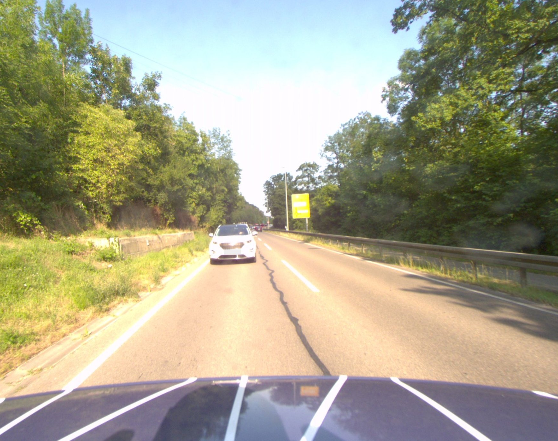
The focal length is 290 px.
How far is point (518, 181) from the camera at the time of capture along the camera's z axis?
36.6ft

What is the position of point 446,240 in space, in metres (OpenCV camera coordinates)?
(7.35, 0.91, 14.06)

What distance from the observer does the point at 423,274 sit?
30.9 feet

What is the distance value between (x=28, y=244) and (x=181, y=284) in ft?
16.2

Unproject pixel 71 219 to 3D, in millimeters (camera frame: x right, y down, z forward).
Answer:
(-8719, -68, 11272)

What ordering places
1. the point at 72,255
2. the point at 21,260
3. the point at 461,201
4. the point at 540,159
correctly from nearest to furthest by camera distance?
the point at 21,260 → the point at 72,255 → the point at 540,159 → the point at 461,201

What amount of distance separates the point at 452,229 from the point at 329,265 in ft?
25.5

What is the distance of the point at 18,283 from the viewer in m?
5.57

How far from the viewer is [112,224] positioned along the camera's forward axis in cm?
1457

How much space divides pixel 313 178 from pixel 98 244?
2349 inches

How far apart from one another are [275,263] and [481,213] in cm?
824

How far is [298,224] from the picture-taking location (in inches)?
2364

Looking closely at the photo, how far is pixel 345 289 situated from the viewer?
747 cm

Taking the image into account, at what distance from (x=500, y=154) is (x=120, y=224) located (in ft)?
57.0

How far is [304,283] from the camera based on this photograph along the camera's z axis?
8.29m

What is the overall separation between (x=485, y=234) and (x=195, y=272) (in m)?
11.0

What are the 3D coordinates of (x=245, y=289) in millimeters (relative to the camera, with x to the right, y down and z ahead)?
(-933, 1798, 7542)

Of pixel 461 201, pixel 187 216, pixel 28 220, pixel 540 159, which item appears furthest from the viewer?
pixel 187 216

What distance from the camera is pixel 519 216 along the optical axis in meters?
10.9

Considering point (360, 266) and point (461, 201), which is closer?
point (360, 266)

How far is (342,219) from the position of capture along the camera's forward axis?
33305 millimetres

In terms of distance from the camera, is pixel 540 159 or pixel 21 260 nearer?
pixel 21 260

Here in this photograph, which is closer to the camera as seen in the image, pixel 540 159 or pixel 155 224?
pixel 540 159
